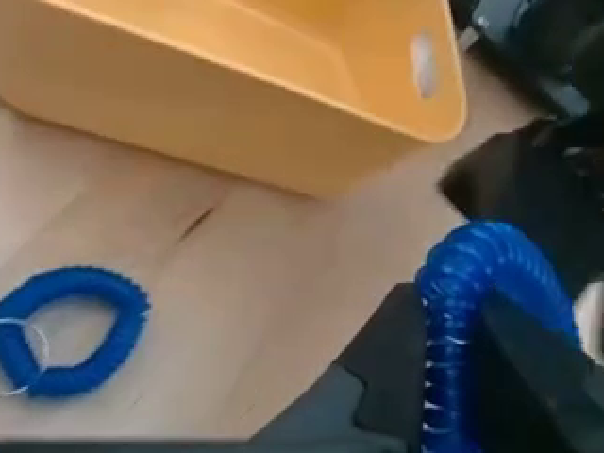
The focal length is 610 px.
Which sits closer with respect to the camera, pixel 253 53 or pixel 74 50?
pixel 74 50

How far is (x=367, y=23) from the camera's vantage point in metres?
0.353

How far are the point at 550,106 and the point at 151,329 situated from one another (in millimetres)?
378

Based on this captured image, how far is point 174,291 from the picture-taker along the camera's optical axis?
0.258m

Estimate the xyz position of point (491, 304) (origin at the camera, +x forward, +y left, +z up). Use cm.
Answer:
(9.0, -2.9, -1.2)

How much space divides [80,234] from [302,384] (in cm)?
10.9

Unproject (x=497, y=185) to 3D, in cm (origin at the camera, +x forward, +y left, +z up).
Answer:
(17.4, -5.7, 1.2)

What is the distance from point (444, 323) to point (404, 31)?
269 mm

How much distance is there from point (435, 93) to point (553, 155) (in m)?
0.121

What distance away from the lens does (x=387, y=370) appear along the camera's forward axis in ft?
0.232

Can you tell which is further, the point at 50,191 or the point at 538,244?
the point at 50,191

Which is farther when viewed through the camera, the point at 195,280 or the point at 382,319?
the point at 195,280

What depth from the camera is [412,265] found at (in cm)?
33.4

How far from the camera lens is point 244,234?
288 millimetres

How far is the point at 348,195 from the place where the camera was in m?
0.333

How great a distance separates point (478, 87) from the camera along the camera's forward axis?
46.2 centimetres

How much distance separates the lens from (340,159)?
10.80 inches

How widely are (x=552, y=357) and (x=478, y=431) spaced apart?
0.022 metres

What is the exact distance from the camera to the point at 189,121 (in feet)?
0.833

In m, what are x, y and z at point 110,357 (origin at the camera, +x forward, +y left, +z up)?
(0.225, 0.066, -0.046)

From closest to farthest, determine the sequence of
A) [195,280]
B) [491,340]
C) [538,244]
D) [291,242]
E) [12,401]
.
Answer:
[491,340]
[538,244]
[12,401]
[195,280]
[291,242]

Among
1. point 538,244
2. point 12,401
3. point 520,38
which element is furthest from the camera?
point 520,38

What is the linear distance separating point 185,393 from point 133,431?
2.3 centimetres
